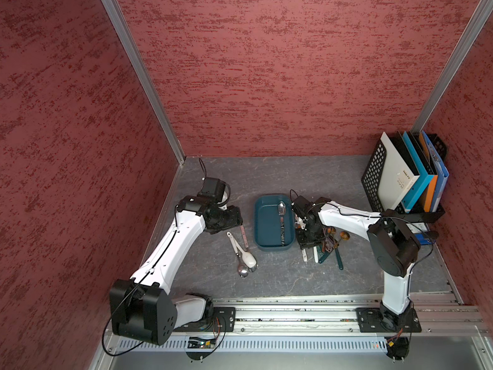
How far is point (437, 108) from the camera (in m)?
0.984
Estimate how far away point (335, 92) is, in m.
0.968
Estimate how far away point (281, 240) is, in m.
0.924
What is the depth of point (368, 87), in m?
0.954
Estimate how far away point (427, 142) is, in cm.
87.4
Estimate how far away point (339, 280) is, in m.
0.841
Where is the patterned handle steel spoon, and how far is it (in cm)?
(281, 208), 100.5 cm
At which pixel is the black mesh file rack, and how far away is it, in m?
(442, 147), 0.927 m
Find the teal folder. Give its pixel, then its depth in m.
(424, 179), 0.778 m
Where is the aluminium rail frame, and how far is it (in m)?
(432, 331), 0.734 m
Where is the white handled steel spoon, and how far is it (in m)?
(243, 271), 0.858 m
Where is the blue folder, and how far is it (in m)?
(444, 176), 0.778 m
